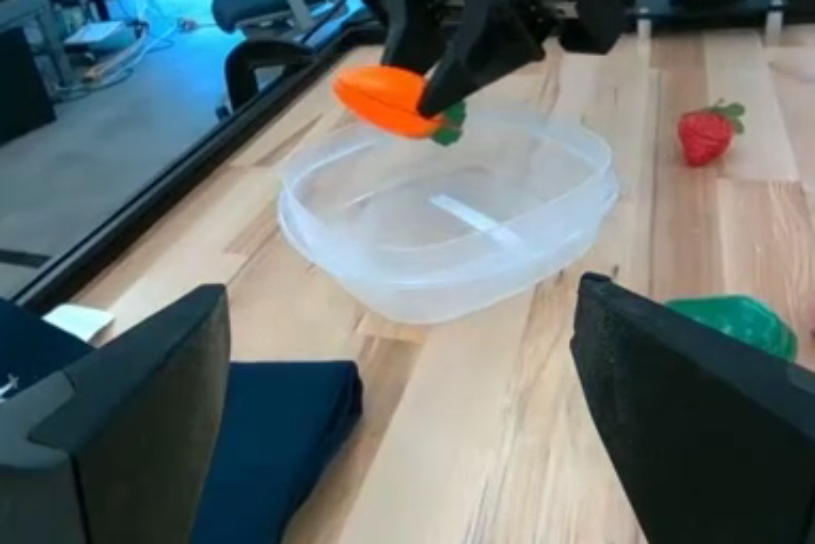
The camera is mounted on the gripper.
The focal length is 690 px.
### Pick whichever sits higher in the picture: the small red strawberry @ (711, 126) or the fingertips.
The small red strawberry @ (711, 126)

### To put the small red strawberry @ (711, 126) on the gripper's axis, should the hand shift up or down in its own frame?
Down

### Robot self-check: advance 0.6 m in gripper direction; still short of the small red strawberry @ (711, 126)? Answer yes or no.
No

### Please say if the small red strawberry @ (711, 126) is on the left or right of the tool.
Right

